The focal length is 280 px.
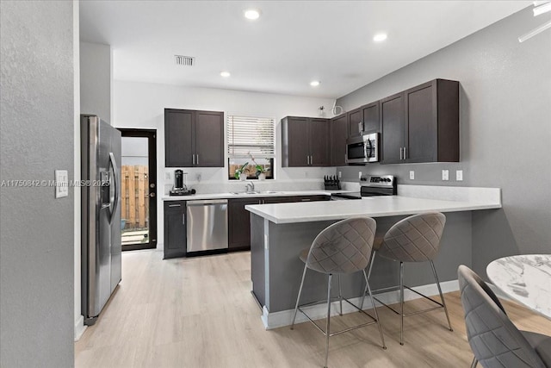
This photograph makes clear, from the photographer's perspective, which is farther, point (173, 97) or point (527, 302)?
point (173, 97)

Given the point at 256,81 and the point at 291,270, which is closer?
the point at 291,270

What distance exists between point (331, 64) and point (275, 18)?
1.41 metres

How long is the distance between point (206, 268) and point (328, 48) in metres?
3.27

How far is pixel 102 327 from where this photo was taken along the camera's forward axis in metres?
2.33

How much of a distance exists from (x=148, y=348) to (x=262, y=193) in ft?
10.4

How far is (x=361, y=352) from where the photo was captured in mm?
1968

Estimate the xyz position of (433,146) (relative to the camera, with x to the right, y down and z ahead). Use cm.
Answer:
(179, -43, 316)

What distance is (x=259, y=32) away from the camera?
9.95ft

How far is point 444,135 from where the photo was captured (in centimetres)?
315

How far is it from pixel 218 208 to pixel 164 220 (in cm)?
82

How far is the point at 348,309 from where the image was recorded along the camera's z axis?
2555 millimetres

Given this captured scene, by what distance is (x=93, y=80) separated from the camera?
10.6ft

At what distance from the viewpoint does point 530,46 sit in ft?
8.45

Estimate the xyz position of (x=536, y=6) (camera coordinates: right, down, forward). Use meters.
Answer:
(1.40, -0.95, 1.50)

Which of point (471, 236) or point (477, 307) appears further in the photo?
point (471, 236)

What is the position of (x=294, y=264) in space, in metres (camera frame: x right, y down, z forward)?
(0.16, 0.68, 2.37)

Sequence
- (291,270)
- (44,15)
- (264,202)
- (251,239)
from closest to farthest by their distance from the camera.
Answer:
(44,15) → (291,270) → (251,239) → (264,202)

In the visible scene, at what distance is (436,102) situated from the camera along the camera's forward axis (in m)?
3.12

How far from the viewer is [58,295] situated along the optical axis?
3.92ft

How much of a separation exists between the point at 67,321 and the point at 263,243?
4.74 ft

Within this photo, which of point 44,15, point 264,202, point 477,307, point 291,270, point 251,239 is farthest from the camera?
point 264,202

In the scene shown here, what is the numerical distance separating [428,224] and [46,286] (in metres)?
2.29
